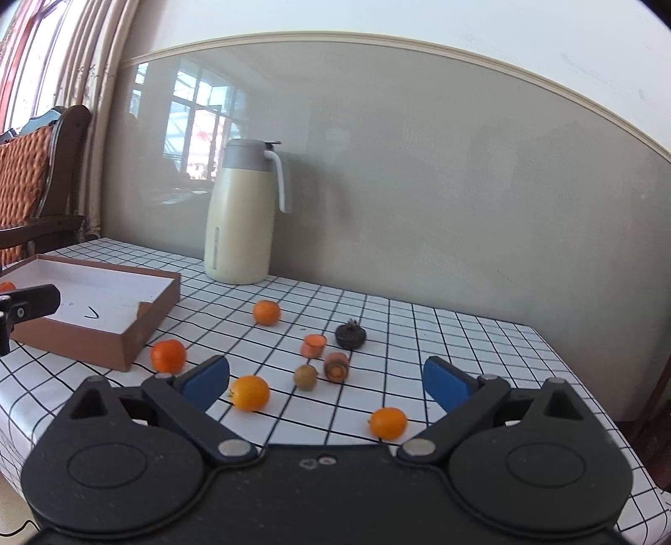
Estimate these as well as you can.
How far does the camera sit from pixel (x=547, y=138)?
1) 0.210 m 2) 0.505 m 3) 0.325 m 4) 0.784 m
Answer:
2
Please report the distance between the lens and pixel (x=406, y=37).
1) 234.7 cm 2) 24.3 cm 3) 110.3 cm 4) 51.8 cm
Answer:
4
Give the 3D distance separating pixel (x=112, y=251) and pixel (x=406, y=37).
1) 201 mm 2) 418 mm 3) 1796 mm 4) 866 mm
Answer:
4
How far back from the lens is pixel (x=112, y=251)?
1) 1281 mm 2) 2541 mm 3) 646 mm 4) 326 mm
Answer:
3
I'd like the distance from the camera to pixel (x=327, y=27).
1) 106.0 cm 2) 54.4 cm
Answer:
2
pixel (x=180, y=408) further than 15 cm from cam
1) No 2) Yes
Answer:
1
